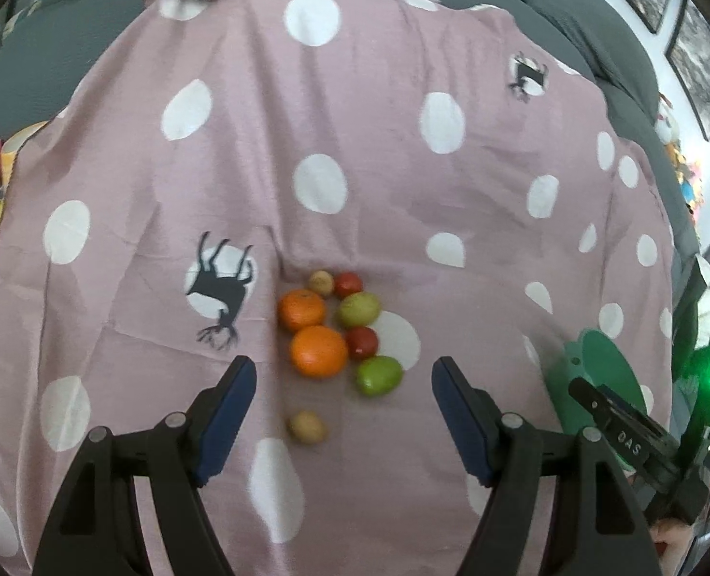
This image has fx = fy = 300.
[INFO] farther item, the point at (106, 278) vs the point at (435, 143): the point at (435, 143)
[INFO] more distant: the point at (567, 195) or the point at (347, 485): the point at (567, 195)
[INFO] the point at (435, 143) distance from the point at (469, 264): 18.0 cm
